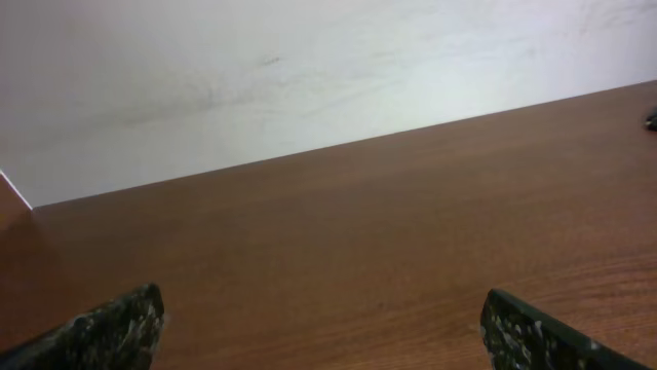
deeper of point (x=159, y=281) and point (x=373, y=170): point (x=373, y=170)
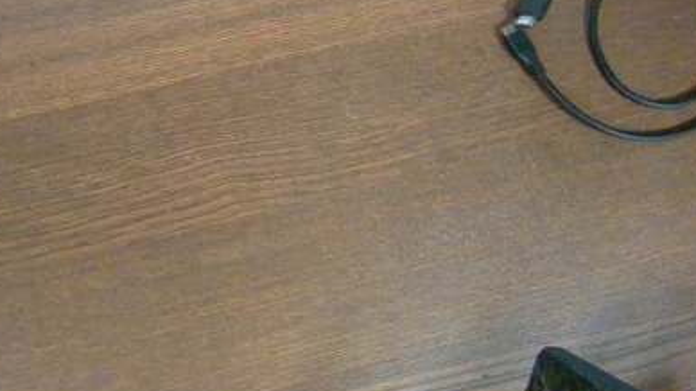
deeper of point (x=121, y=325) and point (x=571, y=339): point (x=571, y=339)
